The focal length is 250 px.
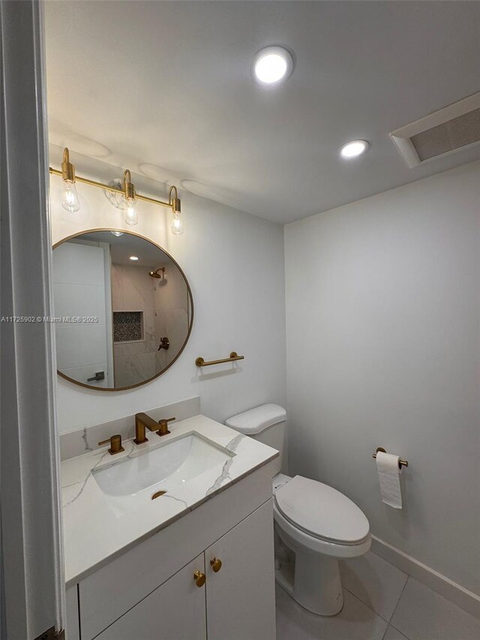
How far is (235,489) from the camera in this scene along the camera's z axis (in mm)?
923

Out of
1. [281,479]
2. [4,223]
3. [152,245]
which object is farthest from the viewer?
[281,479]

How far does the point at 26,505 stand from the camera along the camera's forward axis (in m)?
0.35

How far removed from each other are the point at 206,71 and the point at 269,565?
1.83 metres

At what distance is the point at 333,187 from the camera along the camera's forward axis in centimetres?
146

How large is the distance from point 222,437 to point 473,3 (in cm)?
158

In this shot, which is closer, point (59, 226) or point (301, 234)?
point (59, 226)

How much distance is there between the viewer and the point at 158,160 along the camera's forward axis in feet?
3.84

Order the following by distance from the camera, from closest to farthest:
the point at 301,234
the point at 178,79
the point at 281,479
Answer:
the point at 178,79 < the point at 281,479 < the point at 301,234

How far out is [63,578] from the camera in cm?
40

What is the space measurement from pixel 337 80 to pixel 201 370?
1385mm

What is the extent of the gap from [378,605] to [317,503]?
592 mm

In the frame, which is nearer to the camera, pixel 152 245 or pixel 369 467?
pixel 152 245

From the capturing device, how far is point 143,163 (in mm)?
1188

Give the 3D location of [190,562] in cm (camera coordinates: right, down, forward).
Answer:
(-16, 78, 81)

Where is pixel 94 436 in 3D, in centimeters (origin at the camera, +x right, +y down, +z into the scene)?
(-64, 51, 111)

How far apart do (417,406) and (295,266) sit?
1208 mm

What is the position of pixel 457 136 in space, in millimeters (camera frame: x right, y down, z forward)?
(891, -751, 1028)

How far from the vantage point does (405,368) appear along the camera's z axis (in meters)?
1.46

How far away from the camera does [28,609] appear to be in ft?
1.17

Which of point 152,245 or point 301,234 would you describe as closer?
point 152,245

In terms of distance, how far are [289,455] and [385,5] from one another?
235 centimetres

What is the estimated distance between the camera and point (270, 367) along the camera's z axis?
1931 mm
